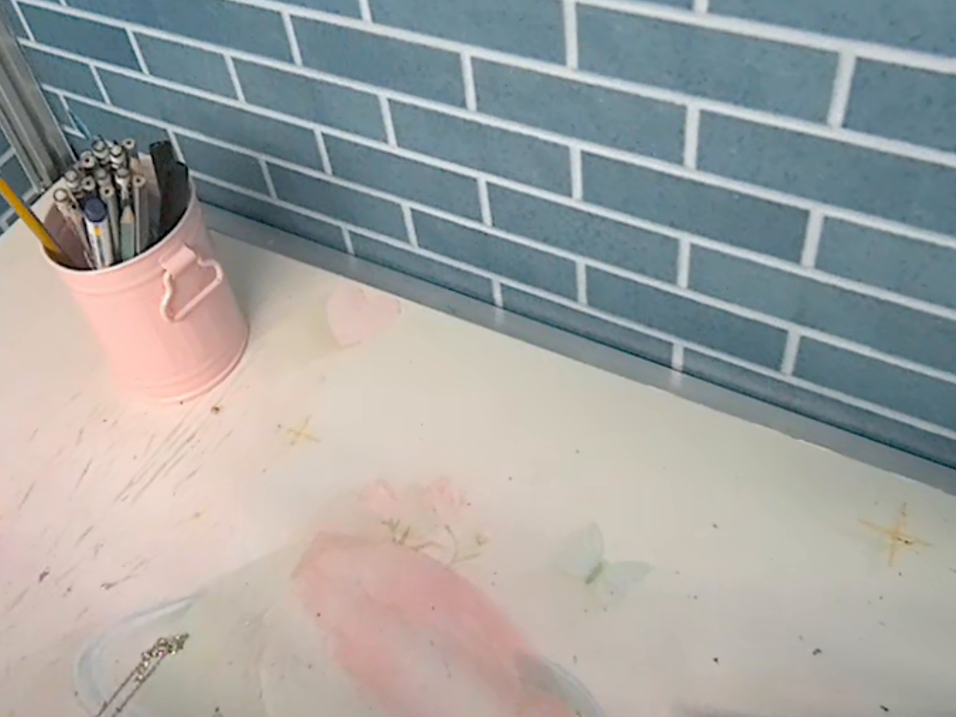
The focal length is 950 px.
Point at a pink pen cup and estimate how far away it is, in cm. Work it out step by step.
Location: (166, 313)
Endpoints: (100, 344), (226, 280)
Size in the image = sqrt((226 - 100)^2 + (344 - 280)^2) = 141 px
True size: about 8.3 cm
Depth = focal length * true size / size in the image = 950 * 8.3 / 141 = 55.9 cm
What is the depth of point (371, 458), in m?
0.57
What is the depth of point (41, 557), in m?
0.56
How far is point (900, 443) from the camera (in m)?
0.53
